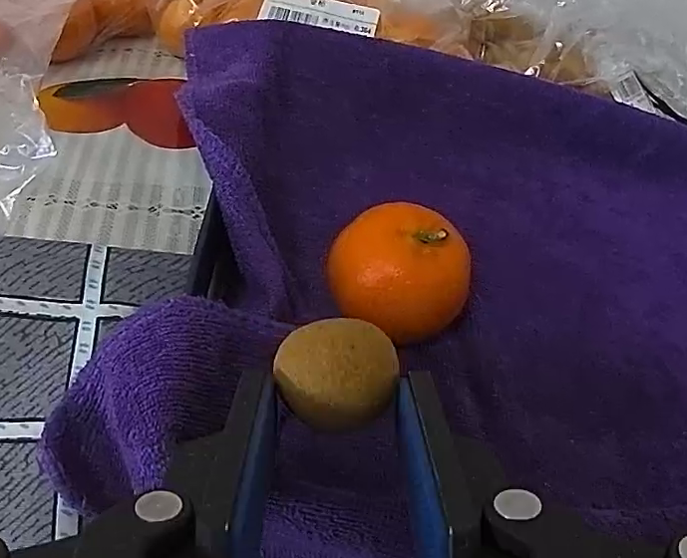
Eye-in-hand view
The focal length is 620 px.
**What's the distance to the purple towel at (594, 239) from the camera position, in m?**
The depth is 0.243 m.

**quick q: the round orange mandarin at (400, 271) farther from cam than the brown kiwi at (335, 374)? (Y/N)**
Y

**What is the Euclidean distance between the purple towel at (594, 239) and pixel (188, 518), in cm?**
They're about 21.4 cm apart.

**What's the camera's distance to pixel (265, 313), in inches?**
Estimated at 6.4 in.

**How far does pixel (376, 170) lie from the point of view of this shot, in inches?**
I'd estimate 9.4 in.

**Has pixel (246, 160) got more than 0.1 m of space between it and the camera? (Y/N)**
Y

